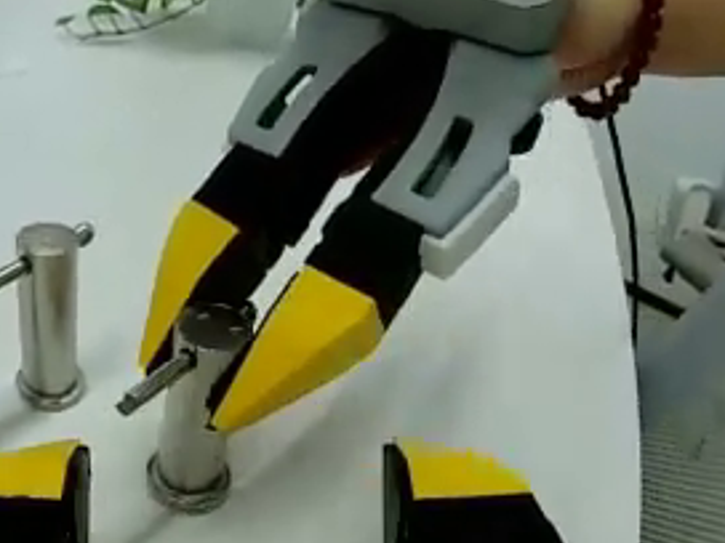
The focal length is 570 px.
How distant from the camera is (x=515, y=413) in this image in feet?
0.81

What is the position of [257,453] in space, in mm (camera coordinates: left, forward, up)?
(34, 188, -64)

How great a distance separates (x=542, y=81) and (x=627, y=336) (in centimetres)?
25.3

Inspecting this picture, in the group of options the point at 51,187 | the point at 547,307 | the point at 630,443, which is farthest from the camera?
the point at 547,307

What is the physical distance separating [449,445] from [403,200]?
0.12 m

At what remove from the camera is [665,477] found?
9.19 inches

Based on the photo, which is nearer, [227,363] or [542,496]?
[227,363]

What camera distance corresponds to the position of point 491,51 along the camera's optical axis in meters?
0.15

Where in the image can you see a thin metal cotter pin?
[150,387]

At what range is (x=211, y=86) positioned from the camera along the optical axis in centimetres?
55.0

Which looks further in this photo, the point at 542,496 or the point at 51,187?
the point at 51,187

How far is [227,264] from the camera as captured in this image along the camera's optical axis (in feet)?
0.48

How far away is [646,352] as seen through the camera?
12.99 inches

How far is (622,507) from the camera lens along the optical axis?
212 mm

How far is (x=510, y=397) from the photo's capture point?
257 mm

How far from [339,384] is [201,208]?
11.2 centimetres

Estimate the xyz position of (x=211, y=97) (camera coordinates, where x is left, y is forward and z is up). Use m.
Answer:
(0.145, 0.521, 0.172)

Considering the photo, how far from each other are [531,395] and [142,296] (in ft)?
0.62
